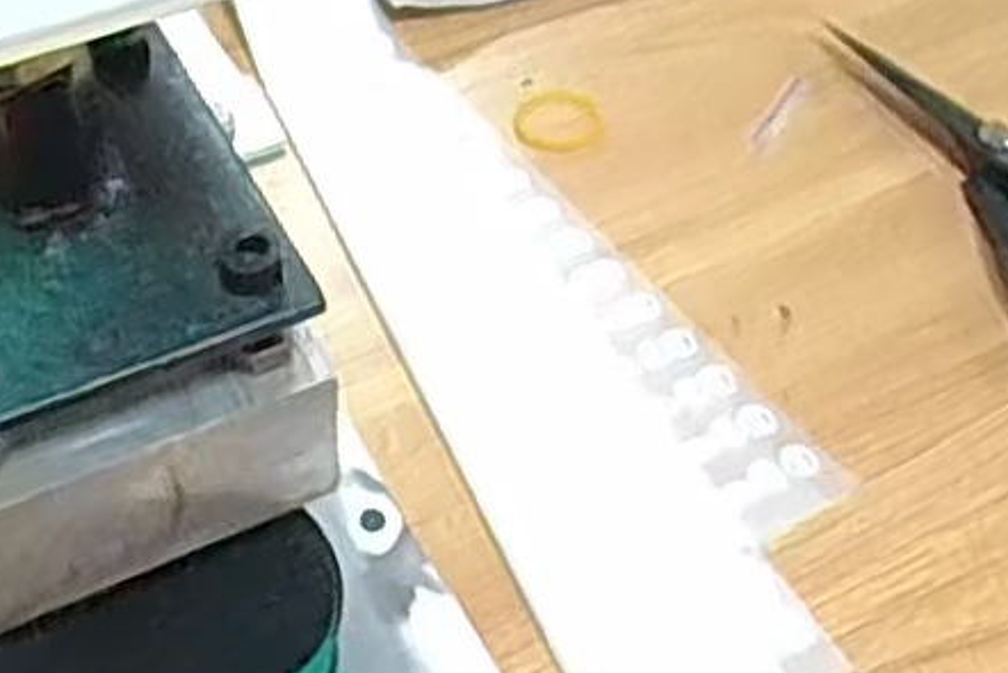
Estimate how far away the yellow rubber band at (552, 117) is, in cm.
48.9
